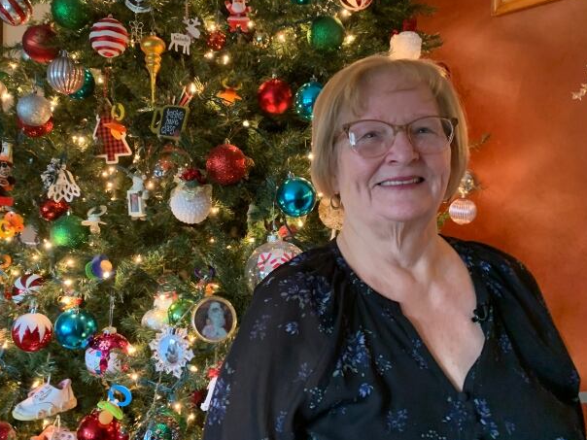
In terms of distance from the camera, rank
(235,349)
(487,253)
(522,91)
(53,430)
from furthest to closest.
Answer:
(522,91)
(53,430)
(487,253)
(235,349)

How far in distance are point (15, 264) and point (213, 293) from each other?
60cm

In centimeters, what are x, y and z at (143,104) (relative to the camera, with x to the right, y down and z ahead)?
(-39, -30, 143)

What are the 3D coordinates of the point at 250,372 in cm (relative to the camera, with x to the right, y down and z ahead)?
(-6, 22, 81)

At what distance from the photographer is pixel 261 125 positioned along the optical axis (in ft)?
4.96

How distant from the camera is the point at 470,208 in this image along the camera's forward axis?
168cm

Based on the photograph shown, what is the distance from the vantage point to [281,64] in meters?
1.43

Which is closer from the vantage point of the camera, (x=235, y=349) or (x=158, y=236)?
(x=235, y=349)

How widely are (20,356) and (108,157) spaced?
0.65 metres

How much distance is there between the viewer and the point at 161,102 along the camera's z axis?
137 centimetres

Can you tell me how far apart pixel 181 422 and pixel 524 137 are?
141 cm

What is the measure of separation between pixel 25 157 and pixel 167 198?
46 cm

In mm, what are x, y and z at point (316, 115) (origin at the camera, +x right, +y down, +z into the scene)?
(40, -186, 988)

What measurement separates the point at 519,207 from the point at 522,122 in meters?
0.29

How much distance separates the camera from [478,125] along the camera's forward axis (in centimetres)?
209

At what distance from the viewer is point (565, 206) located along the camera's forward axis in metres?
1.78

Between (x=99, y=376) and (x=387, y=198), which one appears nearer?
(x=387, y=198)

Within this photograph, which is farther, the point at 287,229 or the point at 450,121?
the point at 287,229

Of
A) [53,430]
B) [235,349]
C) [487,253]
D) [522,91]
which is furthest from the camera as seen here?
[522,91]

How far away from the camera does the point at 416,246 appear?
968mm

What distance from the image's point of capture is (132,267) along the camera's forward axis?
137cm

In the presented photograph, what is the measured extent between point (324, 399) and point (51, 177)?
0.97 metres

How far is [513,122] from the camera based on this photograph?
6.36 feet
